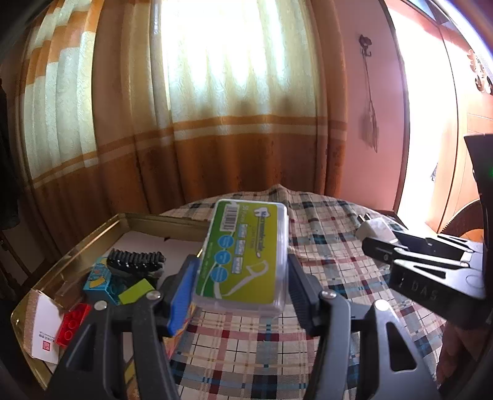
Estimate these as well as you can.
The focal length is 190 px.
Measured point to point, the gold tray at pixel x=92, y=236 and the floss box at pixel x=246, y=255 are 0.269 m apart.
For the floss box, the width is 0.050 m.
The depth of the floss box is 0.107 m.
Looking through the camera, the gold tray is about 0.230 m away.
